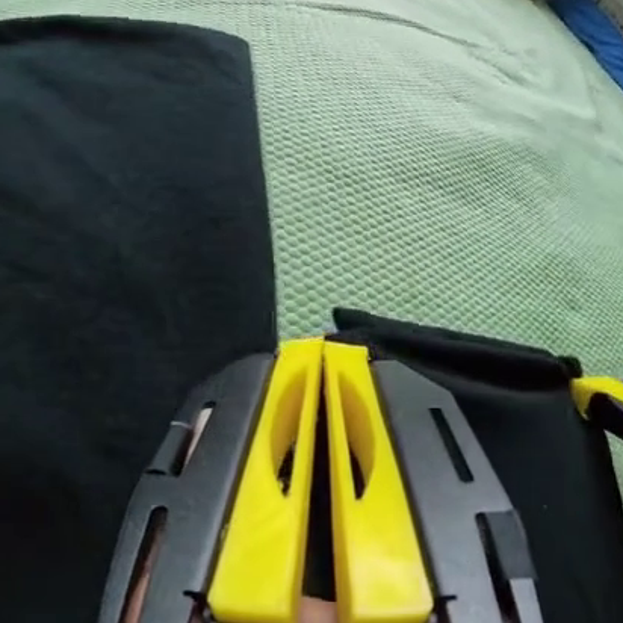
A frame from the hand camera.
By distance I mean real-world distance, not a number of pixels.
The spot at pixel (191, 144) and the spot at pixel (76, 449) are 16.6cm apart.
Of the spot at pixel (620, 248) and the spot at pixel (221, 49), the camera is closer to the spot at pixel (221, 49).
When the spot at pixel (191, 144) and the spot at pixel (552, 427) are compared by camera distance, the farther is the spot at pixel (552, 427).
As far as I can tell, the spot at pixel (434, 74) is 49.0cm from the camera.
In this image, the depth of the spot at pixel (76, 449) is roughly 14.6cm.
A straight line from the spot at pixel (449, 176) to the spot at pixel (434, 74) would be 19.9cm long.
The camera is separated from the spot at pixel (449, 176) by 39.3cm.
